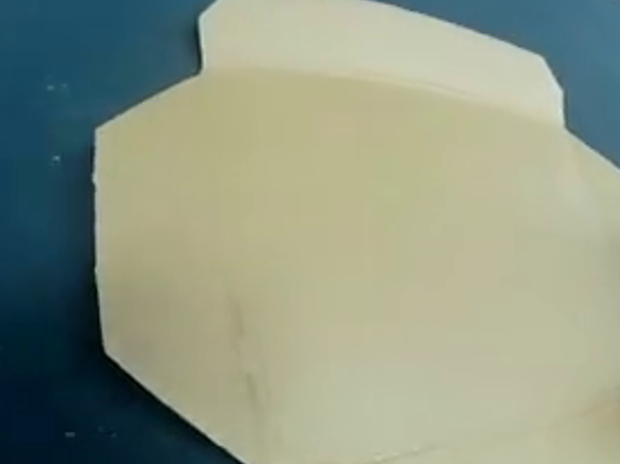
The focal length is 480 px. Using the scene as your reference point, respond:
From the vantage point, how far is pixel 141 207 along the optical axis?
132 millimetres

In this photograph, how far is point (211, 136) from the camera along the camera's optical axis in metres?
0.151

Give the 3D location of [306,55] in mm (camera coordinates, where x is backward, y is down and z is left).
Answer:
(-182, -71, 2)

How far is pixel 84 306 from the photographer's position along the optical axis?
0.115 m

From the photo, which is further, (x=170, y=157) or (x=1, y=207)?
(x=170, y=157)

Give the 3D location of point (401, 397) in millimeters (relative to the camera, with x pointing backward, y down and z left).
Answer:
(-133, 48, -27)

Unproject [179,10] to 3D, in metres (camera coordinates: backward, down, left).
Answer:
(-0.176, -0.094, 0.052)

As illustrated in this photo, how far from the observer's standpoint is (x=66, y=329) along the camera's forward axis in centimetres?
11.1

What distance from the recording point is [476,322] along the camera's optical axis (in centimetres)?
15.4

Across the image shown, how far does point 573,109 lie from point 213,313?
243mm

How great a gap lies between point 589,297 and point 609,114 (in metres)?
0.165

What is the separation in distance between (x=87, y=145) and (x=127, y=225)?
0.108ft

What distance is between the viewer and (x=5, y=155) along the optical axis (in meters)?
0.127

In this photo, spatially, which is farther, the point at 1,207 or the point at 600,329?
the point at 600,329

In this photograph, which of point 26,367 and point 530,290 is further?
point 530,290

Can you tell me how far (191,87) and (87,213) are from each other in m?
0.059

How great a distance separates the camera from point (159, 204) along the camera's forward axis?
0.134 meters

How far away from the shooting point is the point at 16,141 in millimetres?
130

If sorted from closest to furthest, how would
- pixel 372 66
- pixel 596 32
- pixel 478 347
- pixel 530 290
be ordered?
pixel 478 347 < pixel 530 290 < pixel 372 66 < pixel 596 32

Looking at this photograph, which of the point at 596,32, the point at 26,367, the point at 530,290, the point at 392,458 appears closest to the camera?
the point at 26,367

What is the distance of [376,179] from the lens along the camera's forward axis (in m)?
0.165

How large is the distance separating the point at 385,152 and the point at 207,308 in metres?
0.088
